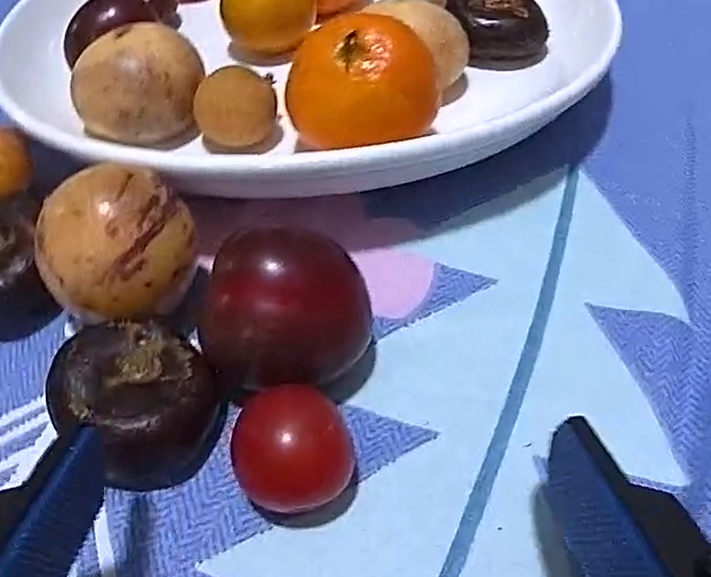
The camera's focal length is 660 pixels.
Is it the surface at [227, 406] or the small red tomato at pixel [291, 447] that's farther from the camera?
The surface at [227, 406].
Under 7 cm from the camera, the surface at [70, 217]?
No.
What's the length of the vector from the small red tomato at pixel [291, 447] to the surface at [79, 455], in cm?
4.5 cm.
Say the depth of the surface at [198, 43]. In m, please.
0.266 m.
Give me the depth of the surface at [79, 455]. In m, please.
0.096 m.
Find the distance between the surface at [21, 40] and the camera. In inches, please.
9.3 in.
